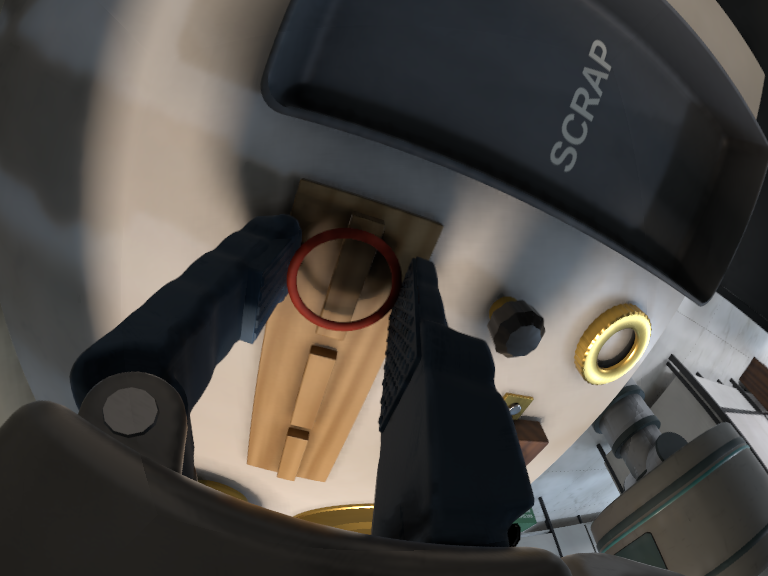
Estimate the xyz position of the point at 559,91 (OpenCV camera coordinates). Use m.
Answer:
(0.076, -0.085, 0.114)

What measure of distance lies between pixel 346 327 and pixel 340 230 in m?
0.043

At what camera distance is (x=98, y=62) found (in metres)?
0.093

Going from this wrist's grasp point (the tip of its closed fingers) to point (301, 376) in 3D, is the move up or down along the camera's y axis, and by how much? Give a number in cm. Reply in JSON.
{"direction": "down", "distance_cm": 4.9}

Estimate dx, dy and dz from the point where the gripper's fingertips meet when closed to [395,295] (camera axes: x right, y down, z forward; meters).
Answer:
(-0.002, 0.003, -0.010)

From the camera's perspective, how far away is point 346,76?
111mm

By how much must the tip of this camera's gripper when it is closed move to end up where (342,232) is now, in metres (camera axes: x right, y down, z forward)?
(-0.021, -0.020, -0.025)

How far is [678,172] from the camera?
5.11 inches

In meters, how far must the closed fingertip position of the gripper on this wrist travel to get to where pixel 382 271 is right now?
0.011

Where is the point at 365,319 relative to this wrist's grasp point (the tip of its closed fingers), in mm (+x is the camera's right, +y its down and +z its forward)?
(-14, 14, -4)

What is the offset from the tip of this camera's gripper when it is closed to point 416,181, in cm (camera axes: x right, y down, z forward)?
(0.7, -4.5, -0.9)

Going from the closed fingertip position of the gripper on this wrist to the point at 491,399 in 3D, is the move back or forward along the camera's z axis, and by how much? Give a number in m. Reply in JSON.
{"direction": "back", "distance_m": 0.077}

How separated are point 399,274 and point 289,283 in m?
0.043

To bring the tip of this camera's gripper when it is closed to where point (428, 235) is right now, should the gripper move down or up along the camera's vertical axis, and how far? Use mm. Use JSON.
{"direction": "up", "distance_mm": 22}

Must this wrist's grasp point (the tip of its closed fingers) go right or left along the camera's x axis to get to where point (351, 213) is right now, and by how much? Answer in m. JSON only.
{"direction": "left", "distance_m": 0.020}

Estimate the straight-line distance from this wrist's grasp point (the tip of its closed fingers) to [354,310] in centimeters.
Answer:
2.3

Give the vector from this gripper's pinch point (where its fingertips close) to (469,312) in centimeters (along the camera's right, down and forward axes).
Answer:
(3.7, 1.3, 2.3)

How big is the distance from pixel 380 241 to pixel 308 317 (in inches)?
1.70

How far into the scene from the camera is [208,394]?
0.189 m

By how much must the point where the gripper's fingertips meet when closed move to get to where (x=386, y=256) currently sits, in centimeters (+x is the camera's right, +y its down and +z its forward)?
(-0.5, -1.2, -1.8)
